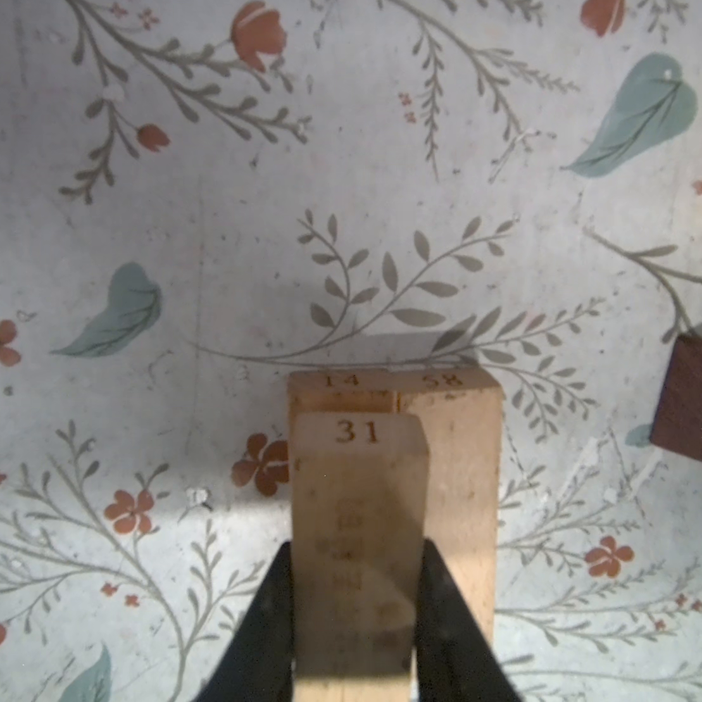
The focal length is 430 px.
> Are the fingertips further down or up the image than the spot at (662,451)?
Down
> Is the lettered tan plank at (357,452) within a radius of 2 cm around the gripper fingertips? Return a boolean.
False
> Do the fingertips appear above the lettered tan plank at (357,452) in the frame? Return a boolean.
False
